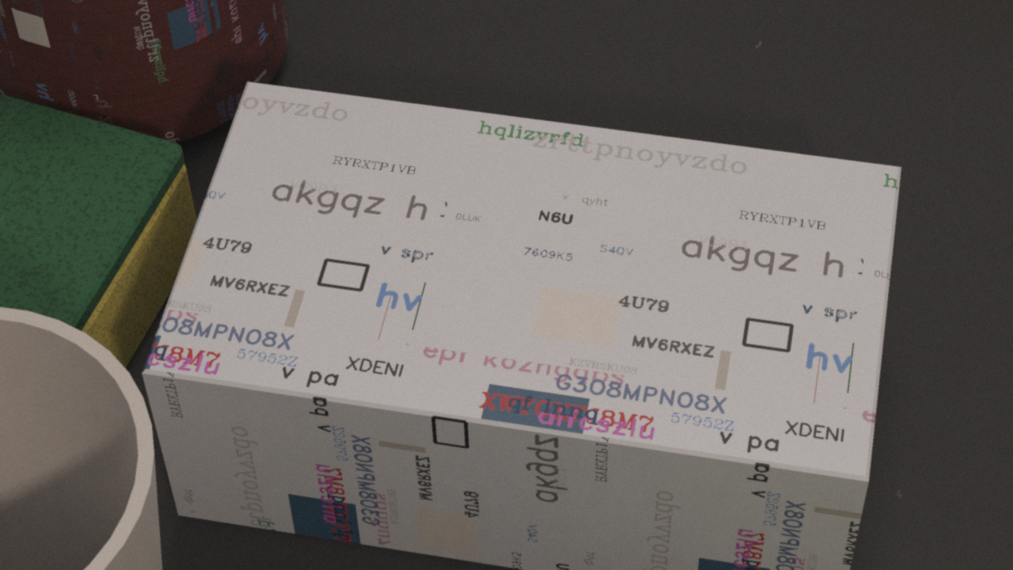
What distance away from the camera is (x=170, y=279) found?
571 millimetres

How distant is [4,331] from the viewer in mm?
433

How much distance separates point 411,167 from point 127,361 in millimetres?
97

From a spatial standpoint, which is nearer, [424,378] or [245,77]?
[424,378]

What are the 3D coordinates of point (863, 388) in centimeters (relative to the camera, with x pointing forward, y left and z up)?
(47.8, -7.9, -2.3)

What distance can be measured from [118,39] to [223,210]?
7.8 cm

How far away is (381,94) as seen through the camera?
2.030 feet

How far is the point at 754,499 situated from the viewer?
47.7 centimetres

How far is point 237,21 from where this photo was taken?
1.914 ft

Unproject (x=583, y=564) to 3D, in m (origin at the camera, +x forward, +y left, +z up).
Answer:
(0.513, -0.018, -0.066)

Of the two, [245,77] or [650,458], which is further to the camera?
[245,77]

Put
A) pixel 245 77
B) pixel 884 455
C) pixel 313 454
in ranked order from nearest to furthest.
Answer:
pixel 313 454
pixel 884 455
pixel 245 77

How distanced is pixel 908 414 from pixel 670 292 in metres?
0.09

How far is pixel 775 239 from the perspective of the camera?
1.654ft

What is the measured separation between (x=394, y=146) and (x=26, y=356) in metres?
0.12

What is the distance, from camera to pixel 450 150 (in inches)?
20.58

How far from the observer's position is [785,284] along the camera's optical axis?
0.50 metres
